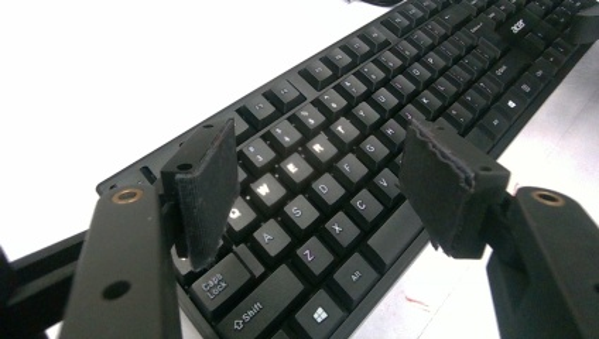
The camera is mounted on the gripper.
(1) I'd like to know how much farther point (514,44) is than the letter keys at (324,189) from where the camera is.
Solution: 8.6 centimeters.
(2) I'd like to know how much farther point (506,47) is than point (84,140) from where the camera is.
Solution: 6.5 centimeters.
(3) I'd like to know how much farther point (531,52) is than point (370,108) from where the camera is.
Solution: 5.5 centimeters.
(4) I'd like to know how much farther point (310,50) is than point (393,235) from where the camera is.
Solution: 7.7 centimeters.
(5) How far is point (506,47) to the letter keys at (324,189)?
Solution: 19.5 centimeters.
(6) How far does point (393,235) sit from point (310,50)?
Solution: 14.9 centimeters.
